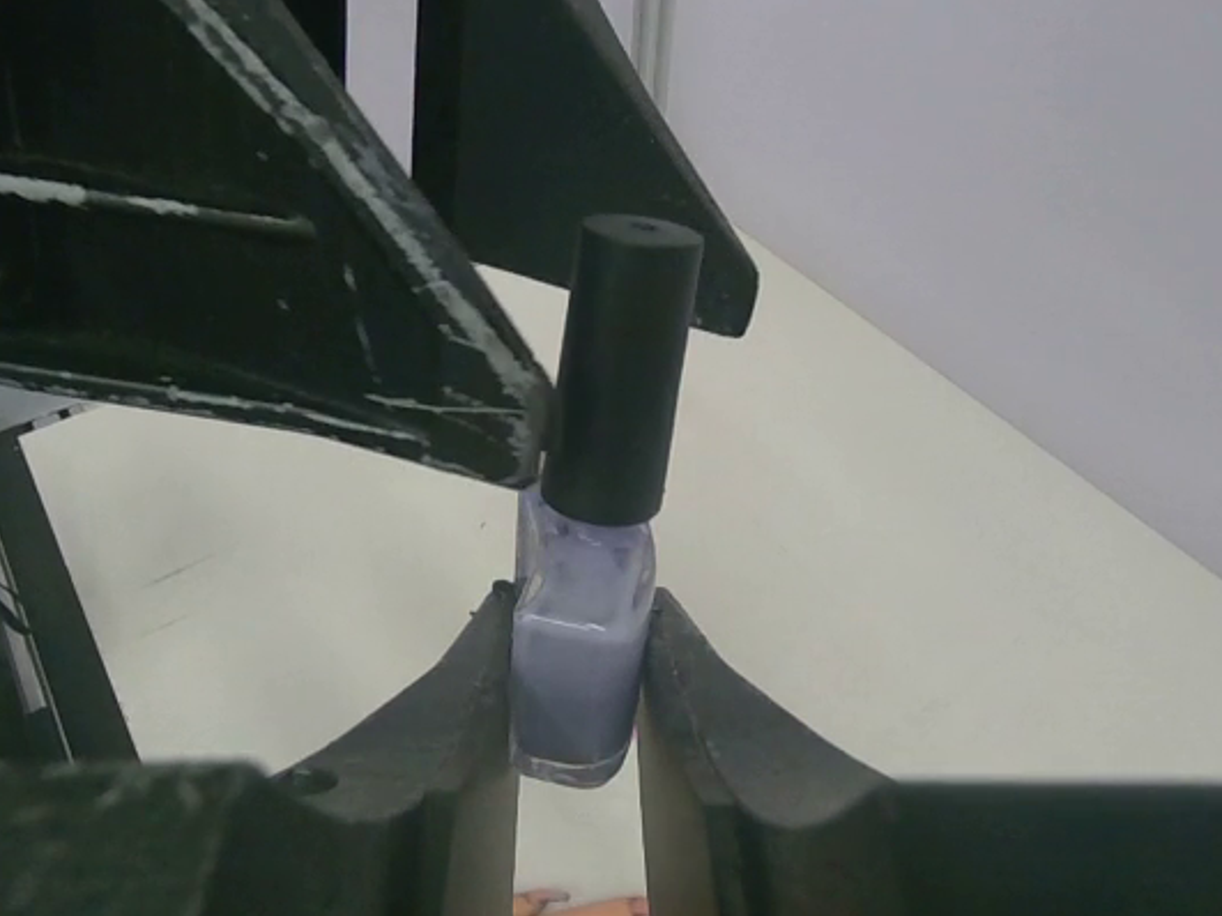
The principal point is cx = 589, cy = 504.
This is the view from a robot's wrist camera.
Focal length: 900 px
Give the 3D coordinates of the small purple bottle relative to the camera origin, in centimetres, with the axis convention x right, y down, z forward.
Answer:
(-0.1, 2.0, 11.2)
